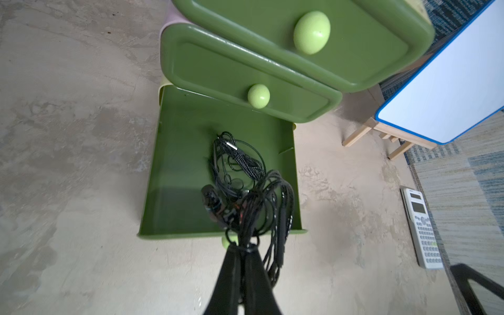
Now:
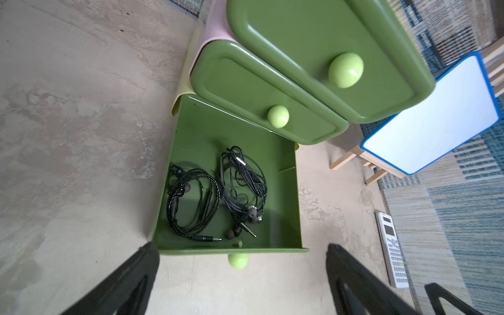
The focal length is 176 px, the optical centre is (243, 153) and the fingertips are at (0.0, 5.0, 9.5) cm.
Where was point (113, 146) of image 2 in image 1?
[108, 144]
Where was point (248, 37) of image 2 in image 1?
[198, 15]
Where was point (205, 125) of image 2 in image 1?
[194, 114]
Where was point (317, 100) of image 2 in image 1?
[296, 72]
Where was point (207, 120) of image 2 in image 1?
[196, 108]
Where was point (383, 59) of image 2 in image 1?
[358, 12]
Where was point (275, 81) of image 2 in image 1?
[244, 58]
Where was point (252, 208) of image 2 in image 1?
[246, 192]
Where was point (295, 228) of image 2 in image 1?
[294, 209]
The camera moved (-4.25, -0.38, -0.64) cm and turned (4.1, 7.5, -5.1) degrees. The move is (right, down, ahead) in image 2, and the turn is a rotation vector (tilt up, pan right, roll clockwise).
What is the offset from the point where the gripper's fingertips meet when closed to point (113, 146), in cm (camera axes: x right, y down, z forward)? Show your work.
In image 1: (108, 144)
Lens distortion: small
Corrected for the turn = (108, 144) rotated by (-4.1, -7.5, 5.1) degrees = (69, 142)
Shift in x = 69 - 113 = -44 px
Pixels from centre = 69 - 243 = -174 px
Depth = (focal length × move right - pixels from centre × move ahead) / shift = (176 × (-4.25) - (-174) × (-0.64)) / (-44) = (-748 - 111.36) / (-44) = -859.36 / (-44) = 19.5 cm
Right of the camera ≈ -14.4 cm
Down from the camera ≈ -0.6 cm
Offset = (right, down, depth) - fingertips = (-14.4, -0.6, 19.5) - (0.0, 5.0, 9.5) = (-14.4, -5.6, 10.0) cm
Between the fingers? no
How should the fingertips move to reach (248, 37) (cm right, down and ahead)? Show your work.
In image 1: (198, 15)
Lens distortion: small
Corrected for the turn = (198, 15) rotated by (-4.1, -7.5, 5.1) degrees = (188, 25)
Shift in x = 188 - 248 = -60 px
Pixels from centre = 188 - 243 = -55 px
Depth = (focal length × move right - pixels from centre × move ahead) / shift = (176 × (-4.25) - (-55) × (-0.64)) / (-60) = (-748 - 35.2) / (-60) = -783.2 / (-60) = 13.1 cm
Right of the camera ≈ 0.4 cm
Down from the camera ≈ -8.1 cm
Offset = (right, down, depth) - fingertips = (0.4, -8.1, 13.1) - (0.0, 5.0, 9.5) = (0.4, -13.1, 3.6) cm
Between the fingers? no
